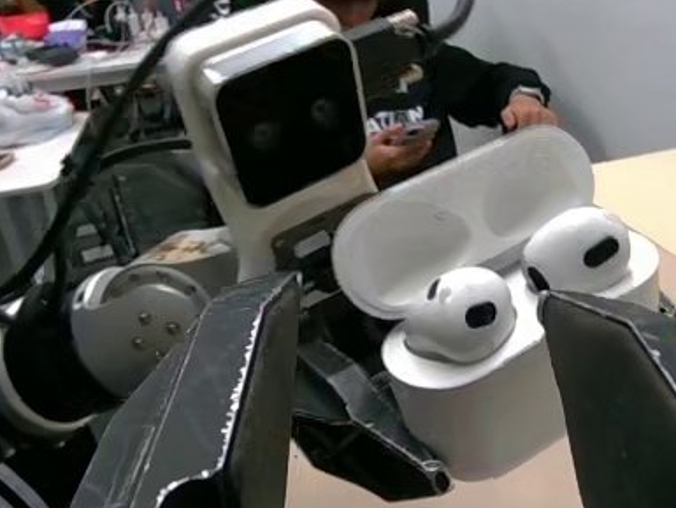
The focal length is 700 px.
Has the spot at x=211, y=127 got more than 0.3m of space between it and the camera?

nope

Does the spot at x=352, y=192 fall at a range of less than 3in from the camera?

nope

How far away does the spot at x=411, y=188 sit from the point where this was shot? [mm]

Close to 165mm.

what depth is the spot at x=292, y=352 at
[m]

I'd estimate 0.088m.

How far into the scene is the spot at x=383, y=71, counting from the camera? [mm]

The spot at x=383, y=71 sits about 196mm away.

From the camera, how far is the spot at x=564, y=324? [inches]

Its depth is about 3.5in.

